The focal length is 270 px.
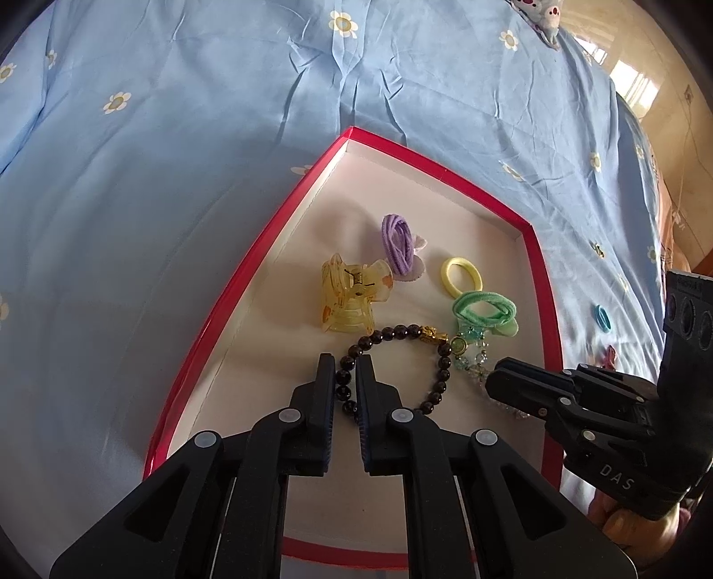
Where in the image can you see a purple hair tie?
(396,243)

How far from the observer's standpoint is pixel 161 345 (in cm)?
11.3

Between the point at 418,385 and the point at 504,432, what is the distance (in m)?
0.072

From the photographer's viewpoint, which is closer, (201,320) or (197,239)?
(201,320)

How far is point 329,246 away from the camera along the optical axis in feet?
0.560

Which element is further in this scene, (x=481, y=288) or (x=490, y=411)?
(x=481, y=288)

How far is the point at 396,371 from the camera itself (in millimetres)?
140

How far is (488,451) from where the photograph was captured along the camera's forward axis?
2.32 inches

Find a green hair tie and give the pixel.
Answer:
(485,310)

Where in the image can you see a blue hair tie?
[601,317]

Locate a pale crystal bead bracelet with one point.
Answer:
[472,356]

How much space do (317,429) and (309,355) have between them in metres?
0.059

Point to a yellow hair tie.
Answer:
(460, 276)

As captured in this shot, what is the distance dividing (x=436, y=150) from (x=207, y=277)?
0.897 ft

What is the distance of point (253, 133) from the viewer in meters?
0.240

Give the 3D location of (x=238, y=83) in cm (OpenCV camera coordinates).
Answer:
(-13.3, -26.5, 25.3)

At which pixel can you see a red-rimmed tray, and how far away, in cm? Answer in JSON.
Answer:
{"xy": [250, 285], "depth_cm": 12.8}

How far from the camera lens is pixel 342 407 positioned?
0.121m

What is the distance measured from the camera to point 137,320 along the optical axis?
0.115 m

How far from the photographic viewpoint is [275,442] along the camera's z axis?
6.4 cm

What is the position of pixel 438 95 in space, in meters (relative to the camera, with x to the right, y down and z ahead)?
(0.143, -0.298, 0.319)

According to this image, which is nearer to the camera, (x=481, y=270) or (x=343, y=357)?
(x=343, y=357)

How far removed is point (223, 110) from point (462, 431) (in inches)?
14.92
